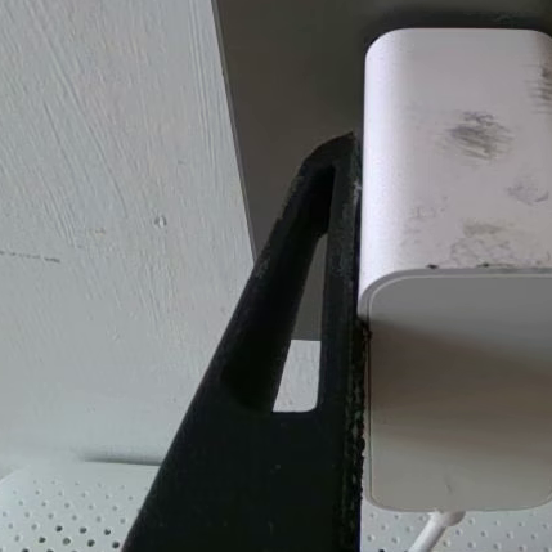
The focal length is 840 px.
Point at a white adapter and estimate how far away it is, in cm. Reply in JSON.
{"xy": [493, 297], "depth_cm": 9.0}
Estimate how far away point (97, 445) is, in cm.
21.6
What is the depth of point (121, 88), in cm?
13.6
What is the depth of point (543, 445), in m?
0.112
